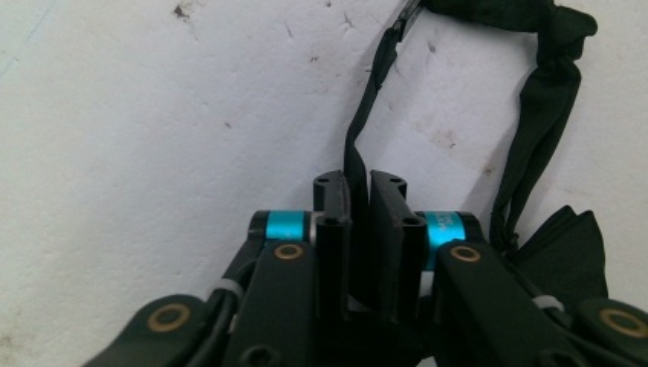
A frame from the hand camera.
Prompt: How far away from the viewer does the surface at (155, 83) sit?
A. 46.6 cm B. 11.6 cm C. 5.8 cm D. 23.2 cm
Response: B. 11.6 cm

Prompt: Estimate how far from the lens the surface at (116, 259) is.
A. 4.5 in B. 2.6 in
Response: A. 4.5 in

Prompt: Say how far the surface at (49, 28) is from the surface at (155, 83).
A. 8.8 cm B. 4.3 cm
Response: B. 4.3 cm

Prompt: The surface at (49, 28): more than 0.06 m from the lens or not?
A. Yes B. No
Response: A. Yes

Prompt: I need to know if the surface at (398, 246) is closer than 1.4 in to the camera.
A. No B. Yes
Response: A. No

